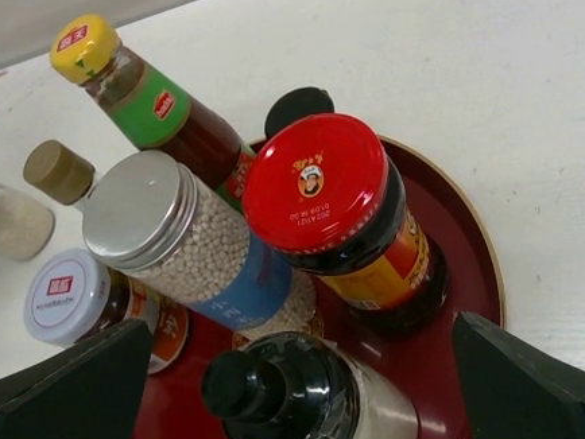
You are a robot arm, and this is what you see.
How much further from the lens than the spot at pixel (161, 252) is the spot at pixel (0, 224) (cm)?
25.5
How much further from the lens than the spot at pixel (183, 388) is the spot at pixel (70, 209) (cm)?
16.5
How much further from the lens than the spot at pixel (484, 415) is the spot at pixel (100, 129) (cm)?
45.7
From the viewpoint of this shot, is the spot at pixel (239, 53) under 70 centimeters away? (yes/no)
Yes.
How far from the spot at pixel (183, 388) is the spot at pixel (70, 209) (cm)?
25.3
